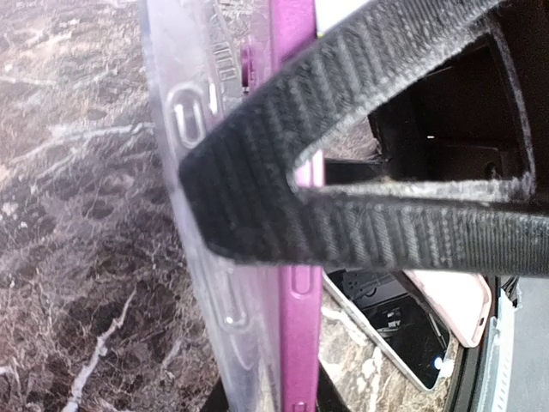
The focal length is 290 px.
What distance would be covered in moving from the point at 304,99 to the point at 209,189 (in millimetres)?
16

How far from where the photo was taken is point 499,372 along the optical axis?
8.85 inches

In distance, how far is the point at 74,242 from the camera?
13.9 centimetres

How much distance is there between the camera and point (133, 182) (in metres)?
0.176

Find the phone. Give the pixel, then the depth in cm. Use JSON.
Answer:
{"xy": [300, 344], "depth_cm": 5.5}

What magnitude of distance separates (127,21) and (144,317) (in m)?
0.324

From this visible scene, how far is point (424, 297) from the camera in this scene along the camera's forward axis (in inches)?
8.85

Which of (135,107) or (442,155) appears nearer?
(442,155)

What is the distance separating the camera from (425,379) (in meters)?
0.179

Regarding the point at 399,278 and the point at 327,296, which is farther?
the point at 399,278

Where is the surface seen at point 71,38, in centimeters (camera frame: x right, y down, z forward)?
(-20.2, -17.4, 22.2)

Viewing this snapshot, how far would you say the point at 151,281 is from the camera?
0.149m

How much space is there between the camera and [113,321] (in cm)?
12.8

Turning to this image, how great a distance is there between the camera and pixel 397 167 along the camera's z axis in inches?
3.97

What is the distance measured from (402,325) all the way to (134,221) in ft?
0.673

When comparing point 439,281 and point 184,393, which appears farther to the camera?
point 439,281

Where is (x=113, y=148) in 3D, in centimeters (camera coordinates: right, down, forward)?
(-10.6, -4.0, 18.1)

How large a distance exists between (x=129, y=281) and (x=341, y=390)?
0.403ft

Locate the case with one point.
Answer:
[207,258]
